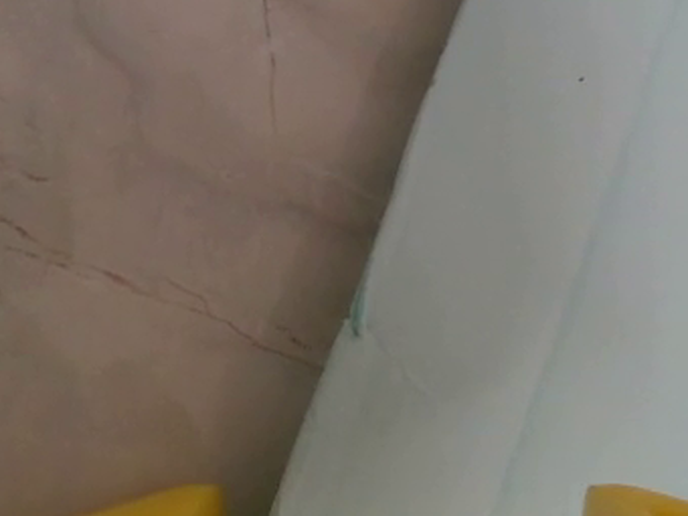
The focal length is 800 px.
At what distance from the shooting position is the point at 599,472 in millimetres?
125

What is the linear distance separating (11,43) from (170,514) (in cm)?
5.2

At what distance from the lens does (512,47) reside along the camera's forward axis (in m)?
0.112

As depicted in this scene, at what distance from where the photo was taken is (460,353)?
0.111 meters

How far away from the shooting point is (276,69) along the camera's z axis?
0.097 meters

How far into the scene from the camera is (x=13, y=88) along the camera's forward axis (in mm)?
85

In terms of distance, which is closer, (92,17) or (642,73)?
(92,17)

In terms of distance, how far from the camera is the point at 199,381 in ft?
0.314

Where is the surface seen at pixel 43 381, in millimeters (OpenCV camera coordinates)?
(-32, 13, 88)

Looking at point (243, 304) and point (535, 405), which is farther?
point (535, 405)

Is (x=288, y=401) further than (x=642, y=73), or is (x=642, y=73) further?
(x=642, y=73)

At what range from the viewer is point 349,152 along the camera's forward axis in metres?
0.102

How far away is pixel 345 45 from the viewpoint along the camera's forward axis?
101 mm

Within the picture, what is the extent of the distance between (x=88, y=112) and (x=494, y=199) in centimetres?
5.5

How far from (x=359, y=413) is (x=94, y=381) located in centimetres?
3.4

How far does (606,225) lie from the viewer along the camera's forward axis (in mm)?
122

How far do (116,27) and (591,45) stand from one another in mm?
70

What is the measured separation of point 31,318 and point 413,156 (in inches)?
2.00

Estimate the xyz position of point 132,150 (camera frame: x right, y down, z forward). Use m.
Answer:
(-0.024, -0.012, 0.090)

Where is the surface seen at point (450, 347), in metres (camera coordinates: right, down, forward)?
(0.015, 0.012, 0.110)
